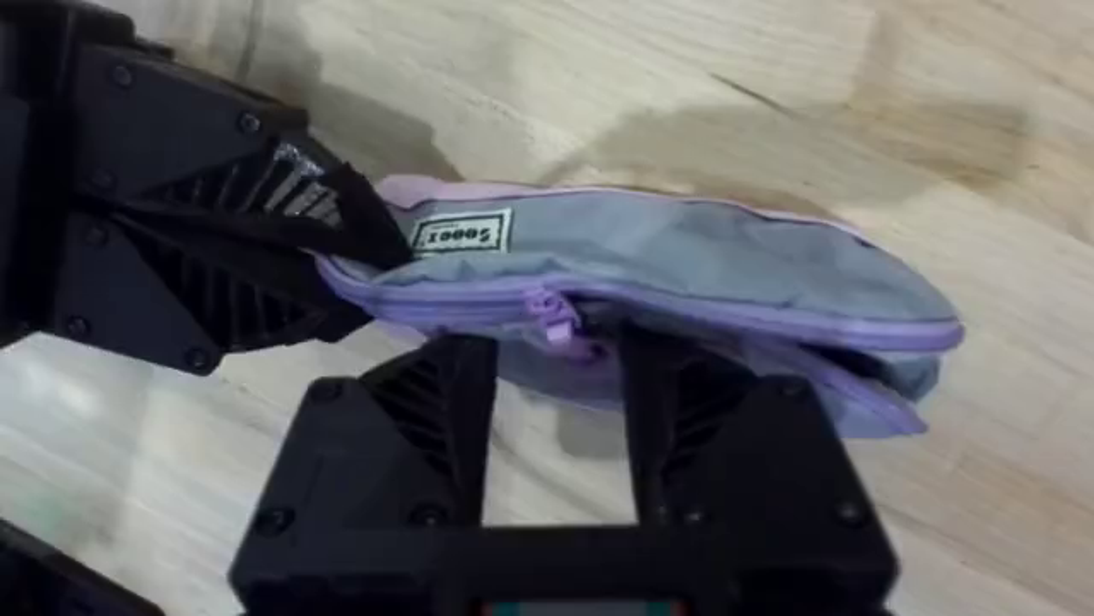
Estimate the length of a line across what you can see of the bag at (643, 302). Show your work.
Actual span: about 20.3 cm
Edge pixels: (317, 263), (960, 340)
Span in the image = sqrt((960 - 317)^2 + (340 - 263)^2) = 648 px
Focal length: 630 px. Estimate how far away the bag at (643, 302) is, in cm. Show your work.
Depth = focal length * actual span / span in the image = 630 * 20.3 / 648 = 19.7 cm
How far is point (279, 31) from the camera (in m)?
0.28
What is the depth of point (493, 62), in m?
0.27
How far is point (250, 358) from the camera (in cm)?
31.4
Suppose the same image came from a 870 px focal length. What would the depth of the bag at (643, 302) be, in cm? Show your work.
Depth = focal length * actual span / span in the image = 870 * 20.3 / 648 = 27.3 cm
